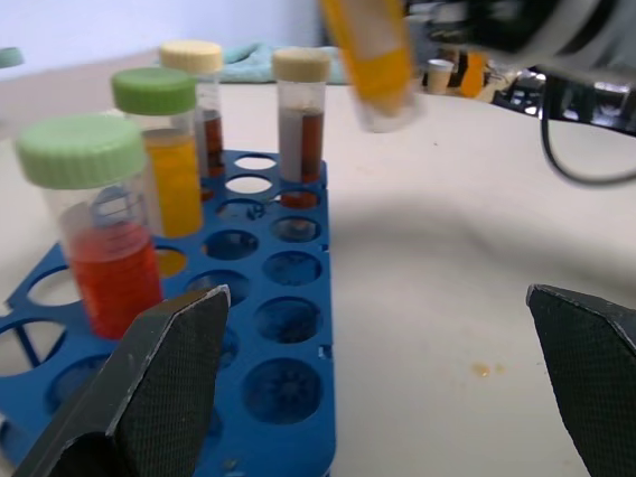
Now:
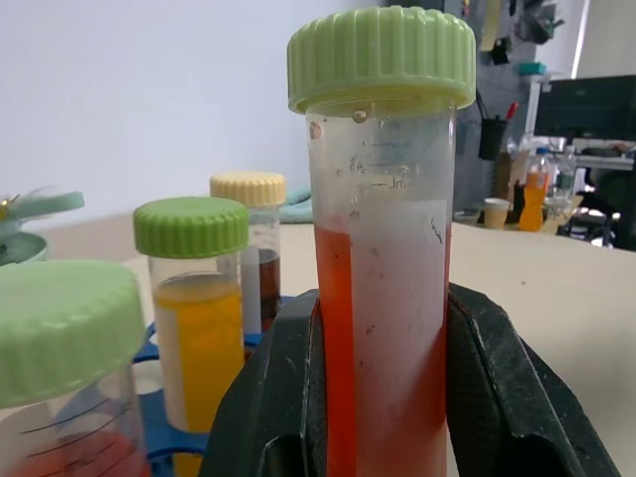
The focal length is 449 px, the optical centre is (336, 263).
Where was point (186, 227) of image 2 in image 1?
[152, 93]
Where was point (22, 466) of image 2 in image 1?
[86, 228]
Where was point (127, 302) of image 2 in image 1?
[133, 141]
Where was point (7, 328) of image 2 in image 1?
[74, 151]
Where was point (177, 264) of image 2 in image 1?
[147, 119]
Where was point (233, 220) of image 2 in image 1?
[184, 88]
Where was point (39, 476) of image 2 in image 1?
[95, 234]
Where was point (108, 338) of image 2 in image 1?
[124, 159]
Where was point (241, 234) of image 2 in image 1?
[190, 99]
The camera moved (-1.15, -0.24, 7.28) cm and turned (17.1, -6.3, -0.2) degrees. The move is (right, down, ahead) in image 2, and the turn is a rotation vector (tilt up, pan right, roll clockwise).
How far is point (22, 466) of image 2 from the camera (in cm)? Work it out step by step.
Match in image 1: (86, 228)
Lens distortion: small
Corrected for the turn = (86, 228) rotated by (-17.1, 6.3, 0.2) degrees = (143, 361)
Parallax in x = 143 - 22 = 121 px
Pixels from centre = 143 - 336 = -193 px
Depth = (focal length · move right - pixels from centre · move ahead) / parallax = (449 · (-1.15) - (-193) · 7.28) / 121 = (-516.35 - (-1405.04)) / 121 = 888.69 / 121 = 7.3 cm
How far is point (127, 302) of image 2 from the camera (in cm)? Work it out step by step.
Match in image 1: (133, 141)
Lens distortion: small
Corrected for the turn = (133, 141) rotated by (-17.1, 6.3, 0.2) degrees = (196, 280)
Parallax in x = 196 - 127 = 69 px
Pixels from centre = 196 - 336 = -140 px
Depth = (focal length · move right - pixels from centre · move ahead) / parallax = (449 · (-1.15) - (-140) · 7.28) / 69 = (-516.35 - (-1019.2)) / 69 = 502.85 / 69 = 7.3 cm
